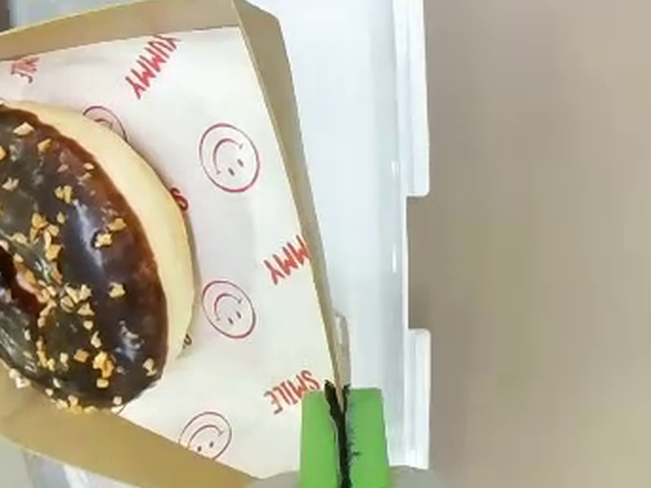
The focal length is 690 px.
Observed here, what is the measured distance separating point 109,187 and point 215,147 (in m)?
0.03

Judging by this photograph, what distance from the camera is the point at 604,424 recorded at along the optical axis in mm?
520

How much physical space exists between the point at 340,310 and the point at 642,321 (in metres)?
0.23

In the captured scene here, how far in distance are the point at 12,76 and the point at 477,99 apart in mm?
342

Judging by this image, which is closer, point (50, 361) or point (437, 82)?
point (50, 361)

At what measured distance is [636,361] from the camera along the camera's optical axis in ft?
1.65

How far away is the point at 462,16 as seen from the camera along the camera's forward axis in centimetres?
43.4

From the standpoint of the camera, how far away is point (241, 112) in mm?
149

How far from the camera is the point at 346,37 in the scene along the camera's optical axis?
1.439ft

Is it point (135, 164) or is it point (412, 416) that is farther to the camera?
point (412, 416)

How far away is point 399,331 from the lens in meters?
0.49

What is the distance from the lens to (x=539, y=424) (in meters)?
0.52

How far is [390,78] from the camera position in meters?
0.44

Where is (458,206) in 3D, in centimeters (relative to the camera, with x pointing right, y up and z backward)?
(9.3, 2.6, -47.5)

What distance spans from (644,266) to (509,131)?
0.485 feet

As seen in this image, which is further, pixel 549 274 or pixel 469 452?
pixel 469 452

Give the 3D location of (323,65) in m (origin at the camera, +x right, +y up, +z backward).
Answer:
(-0.001, 0.118, -0.445)
